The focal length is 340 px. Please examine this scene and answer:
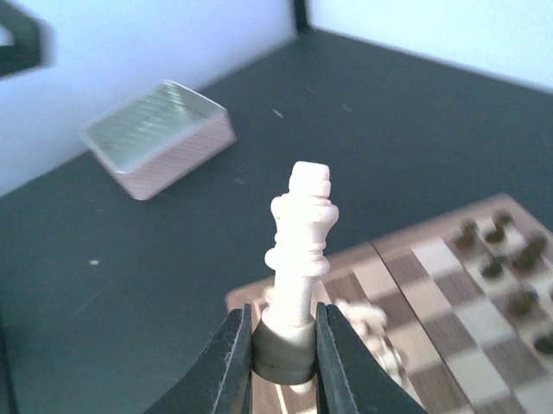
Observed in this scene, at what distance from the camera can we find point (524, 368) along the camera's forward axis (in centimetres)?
22.8

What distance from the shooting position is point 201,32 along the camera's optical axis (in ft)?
2.199

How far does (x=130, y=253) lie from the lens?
15.71 inches

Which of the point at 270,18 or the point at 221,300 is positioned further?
the point at 270,18

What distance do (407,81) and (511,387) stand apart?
1.484 feet

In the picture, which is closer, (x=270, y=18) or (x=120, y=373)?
(x=120, y=373)

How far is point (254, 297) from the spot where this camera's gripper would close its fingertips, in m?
0.213

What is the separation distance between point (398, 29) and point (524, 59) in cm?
22.0

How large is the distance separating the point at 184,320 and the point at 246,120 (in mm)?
333

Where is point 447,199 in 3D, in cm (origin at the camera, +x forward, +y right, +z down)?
(36.4, 18.9, -0.9)

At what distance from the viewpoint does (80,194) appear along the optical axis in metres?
0.494

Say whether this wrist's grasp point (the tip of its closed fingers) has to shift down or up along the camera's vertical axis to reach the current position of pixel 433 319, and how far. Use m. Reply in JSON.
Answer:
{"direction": "down", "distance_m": 0.053}

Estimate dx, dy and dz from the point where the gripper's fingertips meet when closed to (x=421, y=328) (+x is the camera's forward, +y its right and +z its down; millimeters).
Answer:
(162, 111, 59)

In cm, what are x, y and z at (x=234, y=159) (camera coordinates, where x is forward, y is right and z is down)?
(48.0, -5.4, -6.8)

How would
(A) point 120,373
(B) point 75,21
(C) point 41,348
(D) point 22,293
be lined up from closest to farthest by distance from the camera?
(A) point 120,373
(C) point 41,348
(D) point 22,293
(B) point 75,21

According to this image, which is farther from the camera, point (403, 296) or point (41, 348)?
point (41, 348)

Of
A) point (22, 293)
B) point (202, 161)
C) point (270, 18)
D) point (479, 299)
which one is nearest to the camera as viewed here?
point (479, 299)

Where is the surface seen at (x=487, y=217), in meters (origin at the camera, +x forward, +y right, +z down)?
(0.312, 0.200, 0.009)

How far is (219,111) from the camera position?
48.2 cm

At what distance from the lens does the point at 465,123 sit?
442mm

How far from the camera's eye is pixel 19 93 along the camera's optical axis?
537mm

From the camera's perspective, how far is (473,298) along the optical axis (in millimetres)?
265

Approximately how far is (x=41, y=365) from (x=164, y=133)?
0.364 meters

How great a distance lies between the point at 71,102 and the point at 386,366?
63.3 cm

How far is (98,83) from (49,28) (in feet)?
0.344

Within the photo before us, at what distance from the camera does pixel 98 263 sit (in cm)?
39.7

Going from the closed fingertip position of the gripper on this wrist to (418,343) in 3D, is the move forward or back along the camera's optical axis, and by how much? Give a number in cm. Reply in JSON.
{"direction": "forward", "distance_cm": 15.5}
